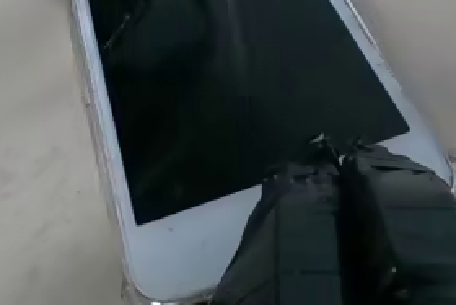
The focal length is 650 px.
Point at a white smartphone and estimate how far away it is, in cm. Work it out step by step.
Pixel: (259, 8)
Endpoints: (93, 130), (354, 8)
Size in pixels = √((354 − 93)² + (130 − 8)²) = 288 px
Physical size ≈ 5.5 cm
Depth = focal length × physical size / size in pixels = 650 × 5.5 / 288 = 12.4 cm
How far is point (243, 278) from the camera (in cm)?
6.7
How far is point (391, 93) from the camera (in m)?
0.114
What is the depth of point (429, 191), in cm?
7.7
